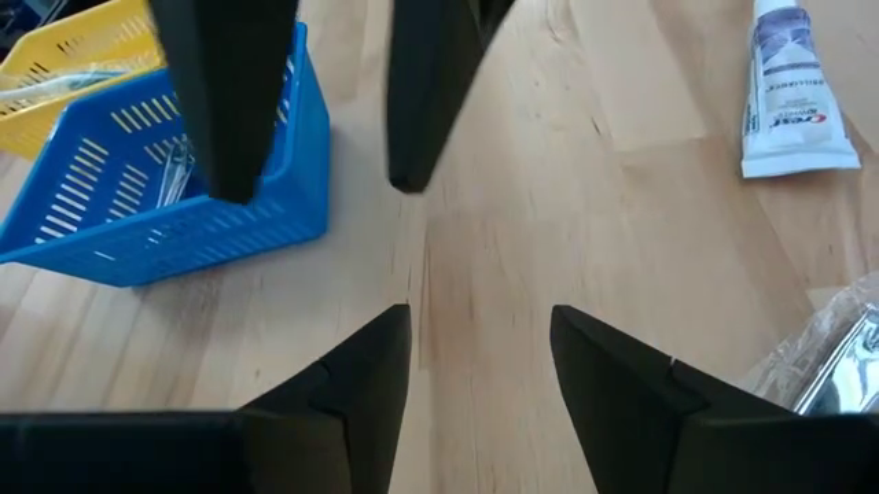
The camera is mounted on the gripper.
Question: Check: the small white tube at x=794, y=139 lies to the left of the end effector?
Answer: no

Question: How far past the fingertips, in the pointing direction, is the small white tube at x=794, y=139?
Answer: ~8.3 centimeters

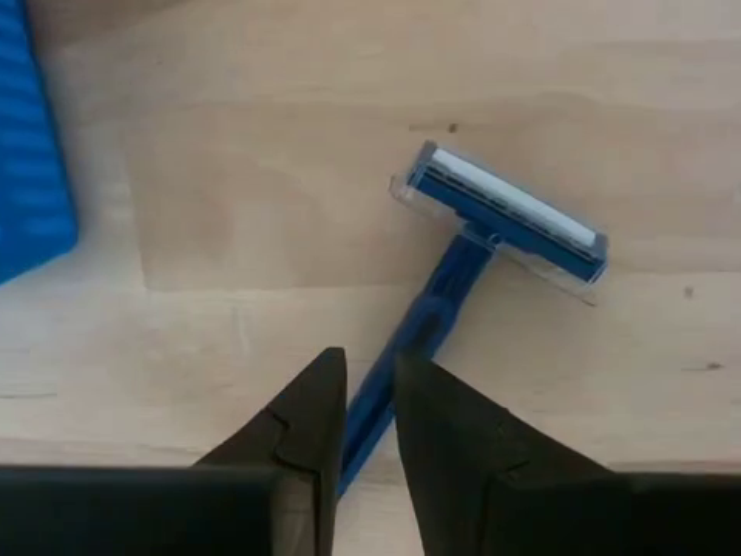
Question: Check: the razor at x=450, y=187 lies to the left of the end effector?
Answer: no

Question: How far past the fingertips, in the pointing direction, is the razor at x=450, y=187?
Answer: ~0.6 centimeters

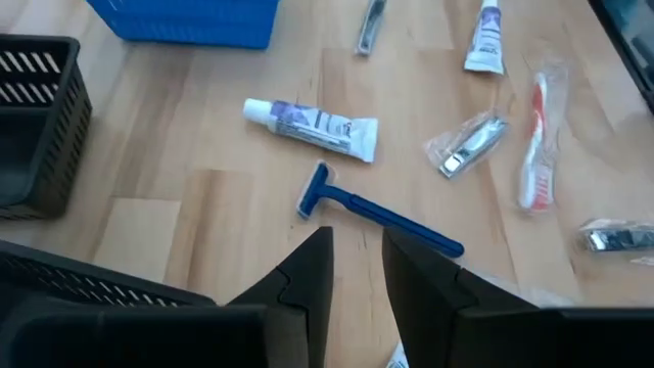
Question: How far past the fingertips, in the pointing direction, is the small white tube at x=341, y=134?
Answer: ~14.9 centimeters

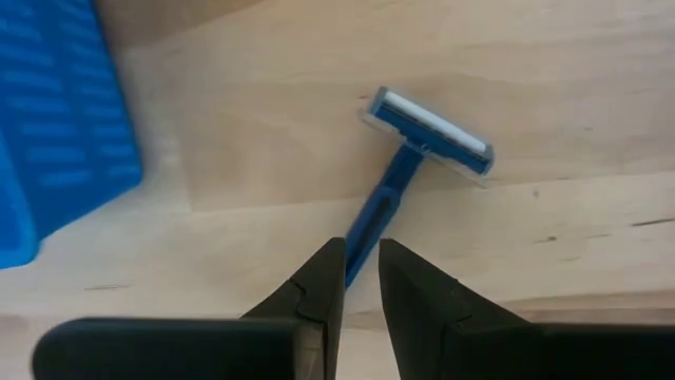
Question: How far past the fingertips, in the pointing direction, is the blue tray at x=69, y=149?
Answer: ~0.6 centimeters

